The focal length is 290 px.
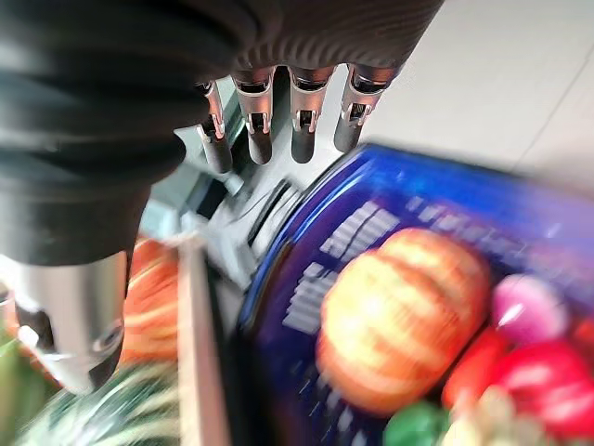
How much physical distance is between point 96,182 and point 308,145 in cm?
13.9

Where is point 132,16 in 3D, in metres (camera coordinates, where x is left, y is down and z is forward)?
(0.020, -0.030, 0.040)

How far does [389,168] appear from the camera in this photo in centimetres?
30.7

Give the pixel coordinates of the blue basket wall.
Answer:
[277,363]

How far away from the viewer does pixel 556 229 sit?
0.603 feet

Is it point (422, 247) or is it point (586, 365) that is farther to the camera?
point (422, 247)

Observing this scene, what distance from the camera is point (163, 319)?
1.144ft

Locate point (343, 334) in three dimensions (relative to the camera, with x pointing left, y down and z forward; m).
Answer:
(-0.062, 0.100, 0.300)

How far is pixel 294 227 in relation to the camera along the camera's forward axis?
0.37 metres

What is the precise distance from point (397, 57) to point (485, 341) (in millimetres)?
296

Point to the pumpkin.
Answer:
(399, 316)

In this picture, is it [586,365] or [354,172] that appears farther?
[354,172]

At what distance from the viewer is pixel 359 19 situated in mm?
68

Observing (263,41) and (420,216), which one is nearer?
(263,41)

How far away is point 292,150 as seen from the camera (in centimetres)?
17.9

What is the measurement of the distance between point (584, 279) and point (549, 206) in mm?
99

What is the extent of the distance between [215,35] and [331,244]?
0.35 metres

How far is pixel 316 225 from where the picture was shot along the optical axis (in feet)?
1.21

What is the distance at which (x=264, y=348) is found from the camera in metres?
0.36
